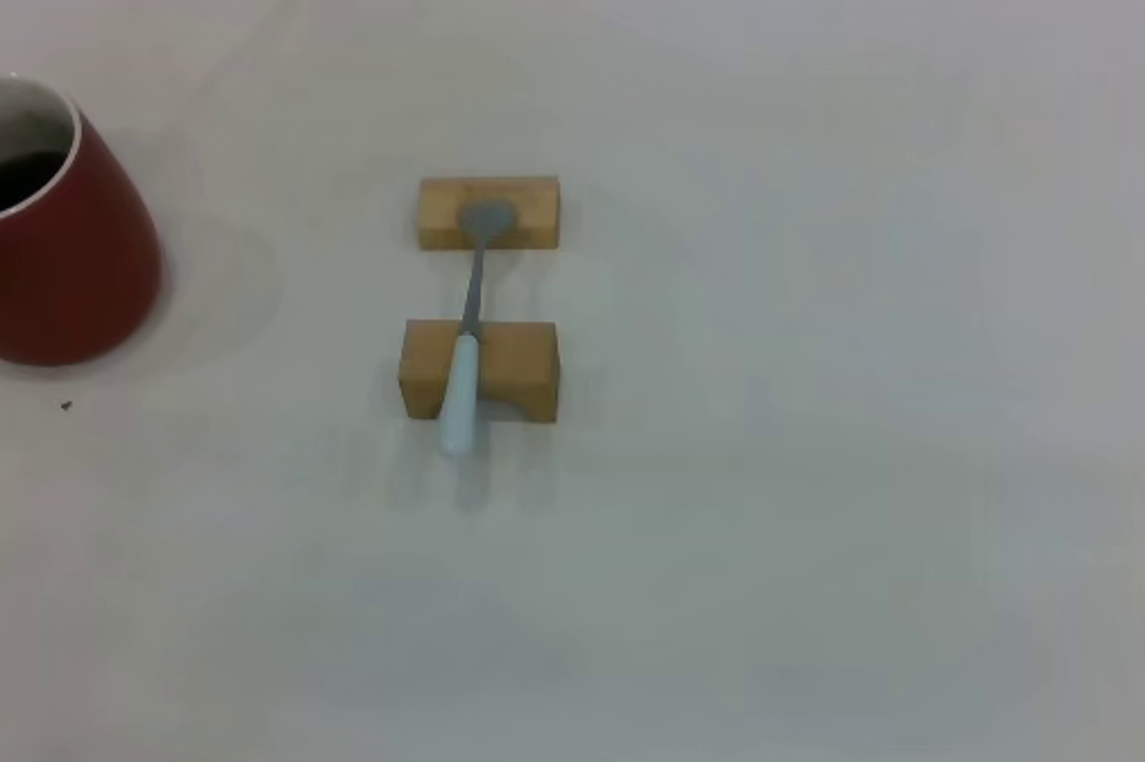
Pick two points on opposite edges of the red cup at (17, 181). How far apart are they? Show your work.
Actual size ~ 11.1 cm
Opposite edges: (17, 80), (17, 359)
Apparent size = 359 - 80 = 279 px
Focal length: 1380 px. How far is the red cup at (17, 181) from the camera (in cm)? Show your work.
Depth = focal length * actual size / apparent size = 1380 * 11.1 / 279 = 54.9 cm
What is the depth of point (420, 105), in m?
0.64
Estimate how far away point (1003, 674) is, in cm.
49.5
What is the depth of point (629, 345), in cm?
57.3
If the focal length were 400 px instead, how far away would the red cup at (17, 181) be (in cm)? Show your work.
Depth = focal length * actual size / apparent size = 400 * 11.1 / 279 = 15.9 cm
